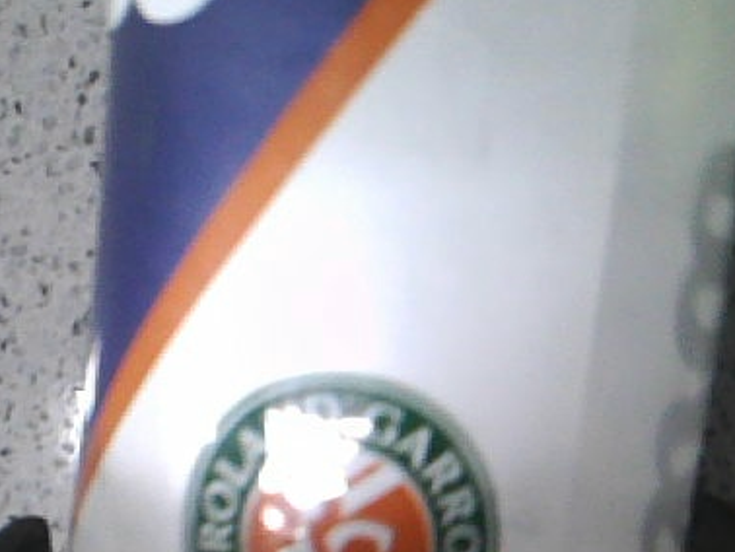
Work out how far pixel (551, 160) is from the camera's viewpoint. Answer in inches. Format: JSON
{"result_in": 2.9}
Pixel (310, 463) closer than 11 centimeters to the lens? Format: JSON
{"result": true}
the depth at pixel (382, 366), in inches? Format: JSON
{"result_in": 2.9}
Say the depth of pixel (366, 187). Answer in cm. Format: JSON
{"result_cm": 7.2}
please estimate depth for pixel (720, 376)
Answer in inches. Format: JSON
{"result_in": 5.4}
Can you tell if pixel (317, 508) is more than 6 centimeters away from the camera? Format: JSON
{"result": true}
